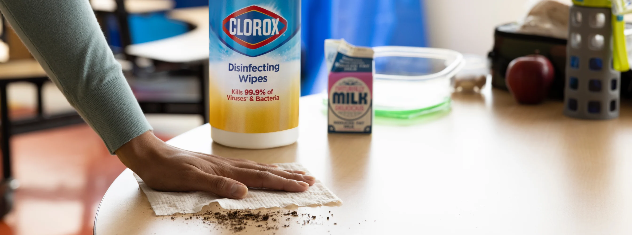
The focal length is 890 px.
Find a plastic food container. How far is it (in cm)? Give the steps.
Location: (413, 80)
Opposite edges: (373, 92), (464, 65)
Apparent span = sqrt((464 - 373)^2 + (92 - 65)^2) = 95 px
True span ≈ 12.4 cm
Depth = focal length * true span / apparent span = 890 * 12.4 / 95 = 116.2 cm
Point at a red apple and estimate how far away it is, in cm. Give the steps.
Location: (529, 78)
Opposite edges: (517, 100), (543, 55)
Apparent span = sqrt((543 - 517)^2 + (100 - 55)^2) = 52 px
True span ≈ 6.9 cm
Depth = focal length * true span / apparent span = 890 * 6.9 / 52 = 118.1 cm
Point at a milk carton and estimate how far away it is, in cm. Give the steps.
Location: (349, 87)
Opposite edges: (345, 41), (352, 132)
Apparent span = sqrt((352 - 345)^2 + (132 - 41)^2) = 91 px
True span ≈ 10.4 cm
Depth = focal length * true span / apparent span = 890 * 10.4 / 91 = 101.7 cm
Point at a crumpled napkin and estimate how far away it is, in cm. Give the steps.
Location: (231, 204)
Opposite edges: (149, 202), (335, 194)
Apparent span = sqrt((335 - 149)^2 + (202 - 194)^2) = 186 px
True span ≈ 17.4 cm
Depth = focal length * true span / apparent span = 890 * 17.4 / 186 = 83.3 cm
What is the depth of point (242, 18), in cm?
91.0
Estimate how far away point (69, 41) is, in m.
0.830
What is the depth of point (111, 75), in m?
0.854
